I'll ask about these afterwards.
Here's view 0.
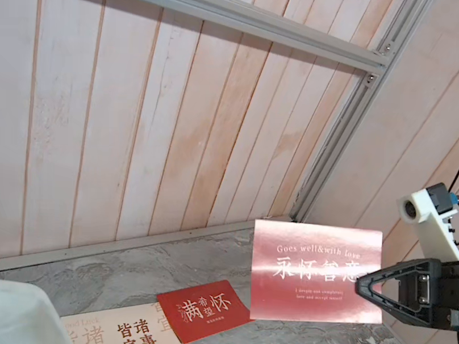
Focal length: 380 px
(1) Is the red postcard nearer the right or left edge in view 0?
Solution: right
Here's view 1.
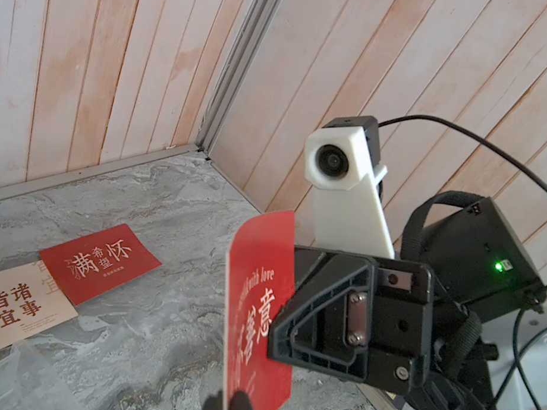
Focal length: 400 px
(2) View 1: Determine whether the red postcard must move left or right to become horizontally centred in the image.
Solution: right
